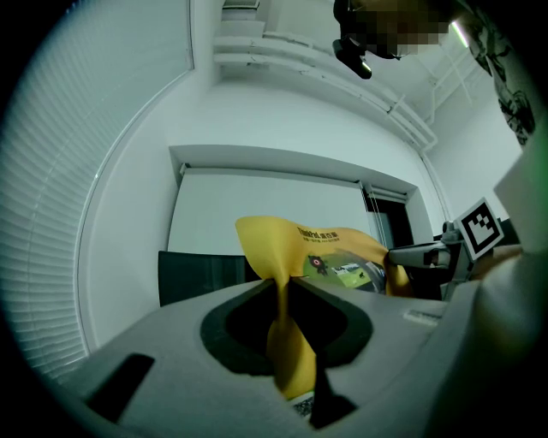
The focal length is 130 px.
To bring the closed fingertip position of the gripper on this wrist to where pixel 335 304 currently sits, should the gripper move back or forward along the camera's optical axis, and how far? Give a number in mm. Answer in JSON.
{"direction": "back", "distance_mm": 47}

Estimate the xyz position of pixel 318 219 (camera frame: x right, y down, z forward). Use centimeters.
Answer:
(24.9, 1.3, 74.6)

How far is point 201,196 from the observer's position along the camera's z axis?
64.8 cm

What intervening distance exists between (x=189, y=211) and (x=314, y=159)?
774 millimetres

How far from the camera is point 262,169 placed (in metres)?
0.787

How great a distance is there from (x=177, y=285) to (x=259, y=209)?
1.689 ft

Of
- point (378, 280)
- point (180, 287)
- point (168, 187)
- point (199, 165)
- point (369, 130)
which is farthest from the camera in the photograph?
point (369, 130)

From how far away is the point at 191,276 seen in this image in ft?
0.829

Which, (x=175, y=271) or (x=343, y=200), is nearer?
(x=175, y=271)

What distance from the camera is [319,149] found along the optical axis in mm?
733

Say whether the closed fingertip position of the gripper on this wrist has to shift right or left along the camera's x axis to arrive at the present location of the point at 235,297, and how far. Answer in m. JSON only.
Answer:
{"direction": "left", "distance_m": 0.034}

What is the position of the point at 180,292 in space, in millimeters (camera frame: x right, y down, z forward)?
(-226, 178, 236)

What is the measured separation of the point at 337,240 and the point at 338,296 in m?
0.147

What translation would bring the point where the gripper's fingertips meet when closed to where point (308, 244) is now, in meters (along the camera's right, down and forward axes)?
(0.038, -0.014, 0.073)

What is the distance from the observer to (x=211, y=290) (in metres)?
0.254

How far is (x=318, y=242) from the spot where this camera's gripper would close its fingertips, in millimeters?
100

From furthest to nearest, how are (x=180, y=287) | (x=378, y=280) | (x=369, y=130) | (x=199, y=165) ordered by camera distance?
(x=369, y=130), (x=199, y=165), (x=180, y=287), (x=378, y=280)

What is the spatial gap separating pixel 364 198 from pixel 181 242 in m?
1.332

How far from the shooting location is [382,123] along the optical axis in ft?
4.324

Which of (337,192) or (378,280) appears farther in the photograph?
(337,192)

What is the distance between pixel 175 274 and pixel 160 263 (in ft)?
0.155

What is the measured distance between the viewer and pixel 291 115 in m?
0.825

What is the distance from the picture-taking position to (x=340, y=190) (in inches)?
33.74

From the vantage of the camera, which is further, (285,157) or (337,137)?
(337,137)

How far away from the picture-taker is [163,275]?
237 millimetres

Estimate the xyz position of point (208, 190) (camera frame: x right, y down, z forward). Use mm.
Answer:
(-382, -151, 667)

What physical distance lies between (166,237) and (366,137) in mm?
1756
